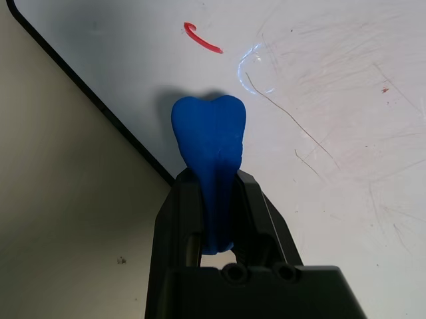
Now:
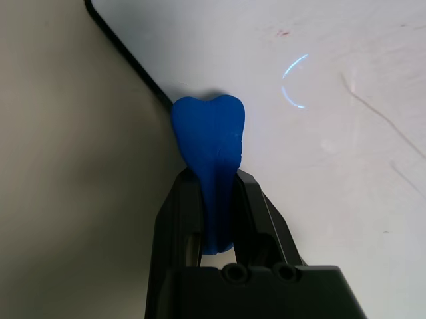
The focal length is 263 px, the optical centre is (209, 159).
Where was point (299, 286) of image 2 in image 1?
on the gripper
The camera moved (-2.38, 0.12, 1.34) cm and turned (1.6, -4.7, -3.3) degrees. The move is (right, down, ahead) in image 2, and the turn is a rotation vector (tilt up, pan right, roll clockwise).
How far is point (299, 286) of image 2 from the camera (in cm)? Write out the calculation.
Match in image 1: it moves with the camera, so can't triangulate
Estimated depth ≈ 6.2 cm
